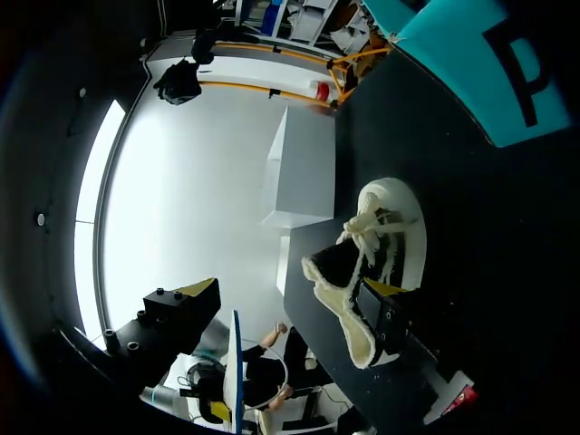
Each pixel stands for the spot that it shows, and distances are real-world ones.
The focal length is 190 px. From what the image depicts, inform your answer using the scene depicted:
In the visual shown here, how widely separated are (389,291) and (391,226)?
0.388 ft

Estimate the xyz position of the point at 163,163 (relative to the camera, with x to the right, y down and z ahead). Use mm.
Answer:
(-1246, -506, 1524)

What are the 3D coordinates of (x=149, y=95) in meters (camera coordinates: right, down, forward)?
(-1.738, -1.476, 1.517)

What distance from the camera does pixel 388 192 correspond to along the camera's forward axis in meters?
0.209

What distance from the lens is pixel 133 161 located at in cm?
143.3

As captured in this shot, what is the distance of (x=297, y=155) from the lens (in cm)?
44.3

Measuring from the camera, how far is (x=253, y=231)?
66.45 inches

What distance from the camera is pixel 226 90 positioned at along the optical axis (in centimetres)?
176.5

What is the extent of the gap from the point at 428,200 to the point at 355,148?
0.746ft

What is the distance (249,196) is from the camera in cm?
170.8

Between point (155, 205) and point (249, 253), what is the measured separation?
3.355 ft

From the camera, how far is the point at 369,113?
1.075 ft

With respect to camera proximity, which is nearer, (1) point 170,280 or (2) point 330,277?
(2) point 330,277

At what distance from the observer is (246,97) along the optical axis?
1.810m

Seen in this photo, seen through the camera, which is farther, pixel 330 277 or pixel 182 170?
pixel 182 170

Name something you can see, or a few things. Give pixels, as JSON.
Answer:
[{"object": "shoe", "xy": [340, 309]}, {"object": "teal shoebox", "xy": [453, 54]}]

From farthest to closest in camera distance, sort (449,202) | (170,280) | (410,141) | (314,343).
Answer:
(170,280) > (314,343) > (410,141) > (449,202)

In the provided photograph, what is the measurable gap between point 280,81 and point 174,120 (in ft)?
4.368
